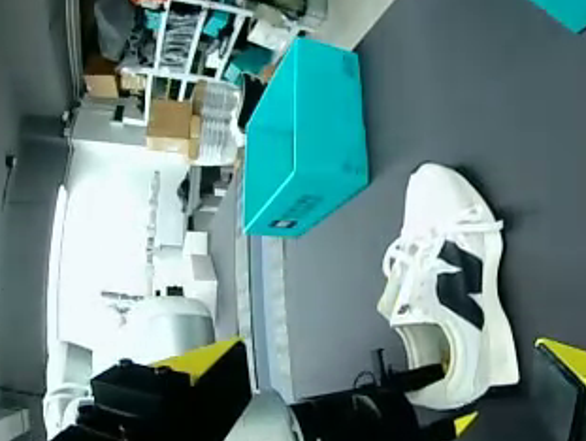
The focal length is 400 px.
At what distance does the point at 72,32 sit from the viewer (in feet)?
12.412

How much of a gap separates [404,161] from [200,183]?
3.307 m

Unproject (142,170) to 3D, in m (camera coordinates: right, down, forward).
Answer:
(-2.010, -0.616, 4.926)

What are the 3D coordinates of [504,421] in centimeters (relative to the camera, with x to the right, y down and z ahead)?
(22.3, 23.4, 36.0)

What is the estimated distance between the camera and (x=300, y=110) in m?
0.667

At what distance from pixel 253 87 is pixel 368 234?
4.520 feet

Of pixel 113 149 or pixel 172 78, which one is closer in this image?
pixel 172 78

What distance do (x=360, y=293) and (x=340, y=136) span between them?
0.278 meters

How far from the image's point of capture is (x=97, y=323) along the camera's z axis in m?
4.290

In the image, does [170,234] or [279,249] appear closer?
[279,249]

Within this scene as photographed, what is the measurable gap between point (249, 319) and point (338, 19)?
8.002 feet

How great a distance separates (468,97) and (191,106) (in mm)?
2822

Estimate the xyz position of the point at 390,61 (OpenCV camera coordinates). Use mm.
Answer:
(163, -281, 641)

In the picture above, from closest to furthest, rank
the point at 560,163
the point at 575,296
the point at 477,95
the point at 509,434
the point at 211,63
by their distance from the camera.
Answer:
the point at 575,296, the point at 560,163, the point at 509,434, the point at 477,95, the point at 211,63

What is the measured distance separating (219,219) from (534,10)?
2009 mm

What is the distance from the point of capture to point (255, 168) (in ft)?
3.333

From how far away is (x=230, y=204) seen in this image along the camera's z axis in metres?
1.934

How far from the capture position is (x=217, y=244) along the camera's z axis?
2.233m

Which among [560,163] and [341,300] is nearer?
[560,163]

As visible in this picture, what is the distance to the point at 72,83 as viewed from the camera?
4.574 m

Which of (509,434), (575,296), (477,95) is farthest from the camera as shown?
(477,95)

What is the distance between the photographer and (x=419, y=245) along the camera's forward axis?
0.403 meters

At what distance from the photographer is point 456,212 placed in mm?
391
